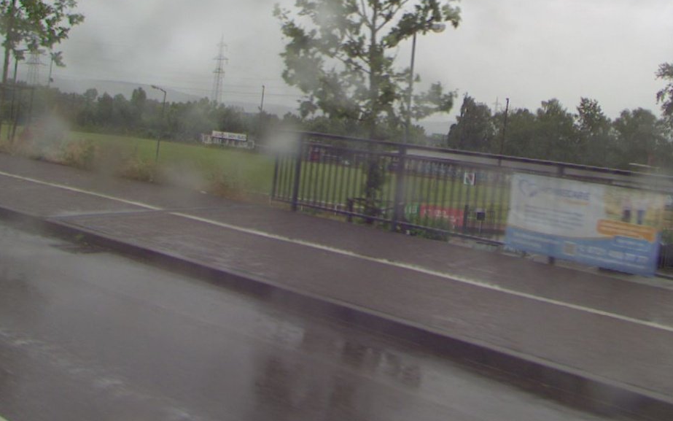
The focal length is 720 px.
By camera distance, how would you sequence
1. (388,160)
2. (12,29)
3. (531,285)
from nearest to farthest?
1. (531,285)
2. (388,160)
3. (12,29)

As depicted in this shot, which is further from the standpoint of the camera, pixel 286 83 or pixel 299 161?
pixel 286 83

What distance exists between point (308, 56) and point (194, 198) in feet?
10.5

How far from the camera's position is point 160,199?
11.8 m

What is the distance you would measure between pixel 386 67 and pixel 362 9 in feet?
3.88

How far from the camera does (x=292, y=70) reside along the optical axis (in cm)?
1313

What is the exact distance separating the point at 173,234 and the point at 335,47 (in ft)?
15.7

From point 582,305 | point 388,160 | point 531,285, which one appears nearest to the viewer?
point 582,305

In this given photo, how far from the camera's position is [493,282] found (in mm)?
7869

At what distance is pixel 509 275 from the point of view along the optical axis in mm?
8430

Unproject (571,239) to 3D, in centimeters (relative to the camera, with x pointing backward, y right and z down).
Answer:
(-923, 303, 36)

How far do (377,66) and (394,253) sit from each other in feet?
12.7

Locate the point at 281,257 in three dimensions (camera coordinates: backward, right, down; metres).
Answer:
(-8.21, -0.61, 0.50)

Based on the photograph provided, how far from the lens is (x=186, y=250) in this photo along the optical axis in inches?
319

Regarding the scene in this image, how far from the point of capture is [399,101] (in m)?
12.7

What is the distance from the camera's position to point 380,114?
1216 cm

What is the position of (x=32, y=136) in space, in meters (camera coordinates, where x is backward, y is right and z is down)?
(-17.94, -7.47, -1.76)

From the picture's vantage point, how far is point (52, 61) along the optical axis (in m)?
19.3

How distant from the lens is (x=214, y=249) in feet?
27.5

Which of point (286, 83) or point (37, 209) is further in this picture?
point (286, 83)

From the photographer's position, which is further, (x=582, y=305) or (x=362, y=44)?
(x=362, y=44)

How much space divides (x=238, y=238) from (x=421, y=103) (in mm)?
4914

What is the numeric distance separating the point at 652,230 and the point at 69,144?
1430 cm
